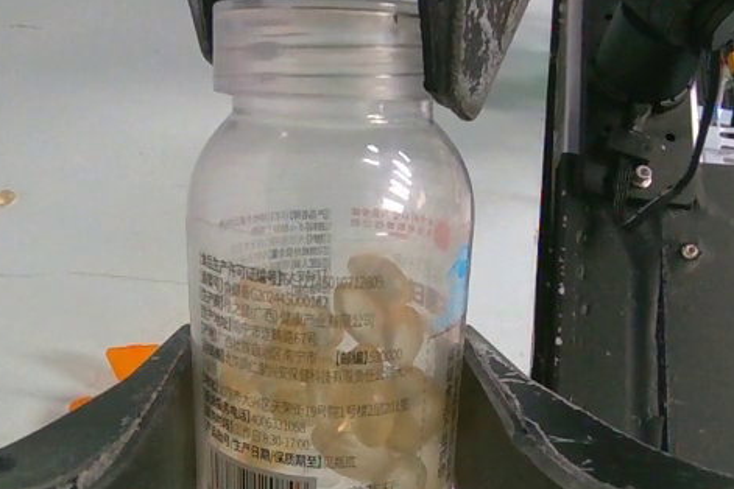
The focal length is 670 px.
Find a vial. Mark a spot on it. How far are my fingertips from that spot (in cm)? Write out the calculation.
Where the fingertips would meet: at (335, 342), depth ≈ 14.9 cm
Vial: at (331, 212), depth ≈ 9.7 cm
Ahead = object depth - fingertip depth = 9.7 - 14.9 = -5.2 cm
Right of the fingertips ≈ 0.0 cm
Down from the fingertips ≈ -2.5 cm
Straight-line distance = sqrt(ahead^2 + right^2 + down^2) = sqrt((-5.2)^2 + 0.0^2 + (-2.5)^2) = 5.8 cm
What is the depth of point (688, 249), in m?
0.399
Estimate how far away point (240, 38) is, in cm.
9.6
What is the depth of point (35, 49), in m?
0.491
